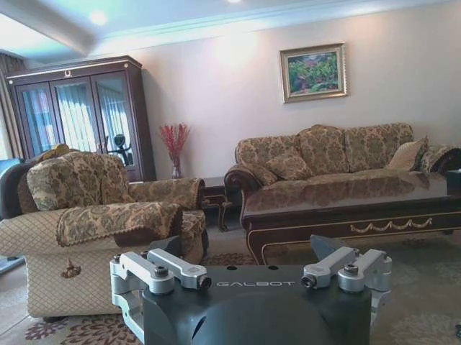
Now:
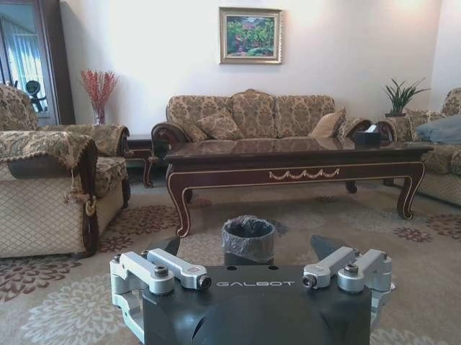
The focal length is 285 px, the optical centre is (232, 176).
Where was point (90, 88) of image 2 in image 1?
[167, 140]
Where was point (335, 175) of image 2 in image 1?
[427, 225]
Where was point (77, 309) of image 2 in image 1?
out of view
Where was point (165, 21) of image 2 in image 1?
[230, 71]
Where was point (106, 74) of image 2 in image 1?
[180, 126]
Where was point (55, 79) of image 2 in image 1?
[139, 136]
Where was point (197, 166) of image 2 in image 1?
[274, 223]
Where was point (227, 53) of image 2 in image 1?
[291, 92]
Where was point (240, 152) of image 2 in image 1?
[317, 207]
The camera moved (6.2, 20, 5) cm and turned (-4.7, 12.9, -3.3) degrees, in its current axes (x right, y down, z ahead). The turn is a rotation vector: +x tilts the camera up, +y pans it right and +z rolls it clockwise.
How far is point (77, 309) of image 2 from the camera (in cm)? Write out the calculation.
In image 1: out of view, so can't triangulate
Depth ≈ 110.2 cm
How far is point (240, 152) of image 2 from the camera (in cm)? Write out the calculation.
In image 1: (317, 207)
Lens distortion: small
Corrected for the turn = (317, 207) rotated by (4.7, -12.9, 3.3) degrees = (249, 185)
Parallax in y = 185 - 152 = 33 px
Pixels from centre = 185 - 176 = 9 px
Depth = (focal length · move down - pixels from centre · move ahead) / parallax = (285 · 20 - 9 · 5) / 33 = (5700 - 45) / 33 = 5655 / 33 = 171.4 cm
